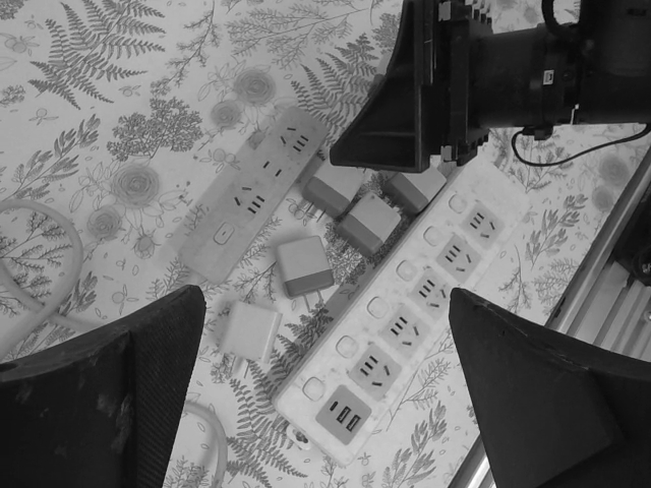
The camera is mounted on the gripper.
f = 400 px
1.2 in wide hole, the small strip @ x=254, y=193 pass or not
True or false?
False.

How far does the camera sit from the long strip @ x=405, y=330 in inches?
The depth is 13 in.

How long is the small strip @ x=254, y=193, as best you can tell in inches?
7 in or so.

